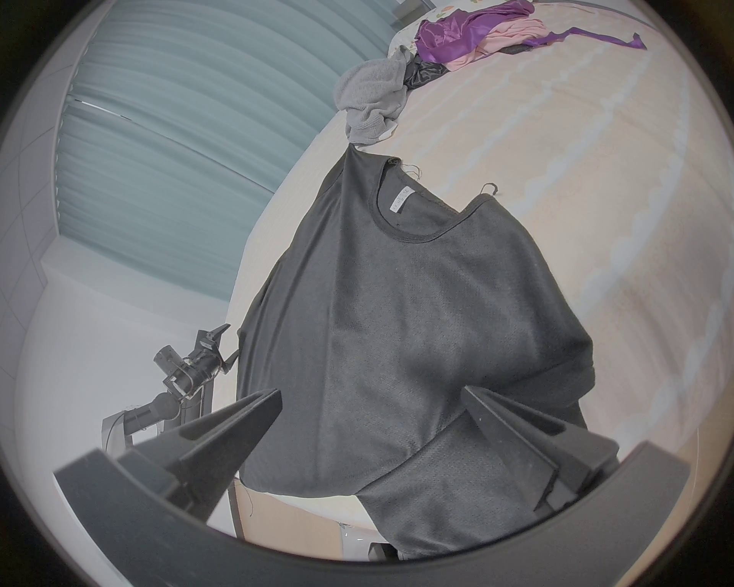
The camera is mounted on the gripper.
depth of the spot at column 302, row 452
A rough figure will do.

19 cm.

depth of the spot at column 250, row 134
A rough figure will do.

102 cm.

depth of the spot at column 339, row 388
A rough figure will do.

18 cm.

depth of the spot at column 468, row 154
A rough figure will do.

16 cm.

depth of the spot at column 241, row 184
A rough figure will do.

127 cm.

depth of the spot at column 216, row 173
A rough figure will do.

114 cm.

